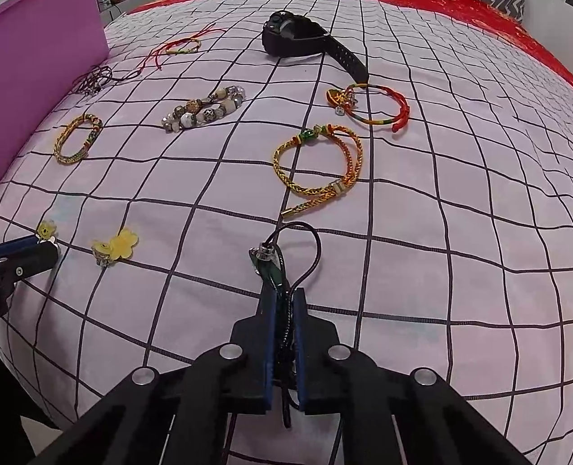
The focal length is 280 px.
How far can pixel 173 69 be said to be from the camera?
0.253m

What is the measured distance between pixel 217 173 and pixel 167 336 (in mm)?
99

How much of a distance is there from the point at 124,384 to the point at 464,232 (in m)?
0.178

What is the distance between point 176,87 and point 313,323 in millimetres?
252

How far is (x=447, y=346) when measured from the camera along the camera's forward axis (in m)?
0.109

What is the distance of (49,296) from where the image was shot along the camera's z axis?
12.6 cm

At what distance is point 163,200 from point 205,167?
0.112 feet

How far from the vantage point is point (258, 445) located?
3.65 inches

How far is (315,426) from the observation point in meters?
0.096

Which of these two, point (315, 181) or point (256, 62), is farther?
point (256, 62)

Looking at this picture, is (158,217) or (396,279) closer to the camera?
(396,279)

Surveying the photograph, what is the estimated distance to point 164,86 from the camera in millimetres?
234

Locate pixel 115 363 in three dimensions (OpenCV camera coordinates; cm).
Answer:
(-8.7, 6.7, 11.0)

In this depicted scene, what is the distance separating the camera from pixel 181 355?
0.366ft

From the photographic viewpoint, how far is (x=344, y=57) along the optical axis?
0.772 ft

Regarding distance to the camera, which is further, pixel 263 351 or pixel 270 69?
pixel 270 69

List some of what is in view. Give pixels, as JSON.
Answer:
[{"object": "black cord necklace", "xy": [281, 274]}]

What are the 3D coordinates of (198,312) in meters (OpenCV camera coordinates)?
(-0.041, 0.038, 0.121)
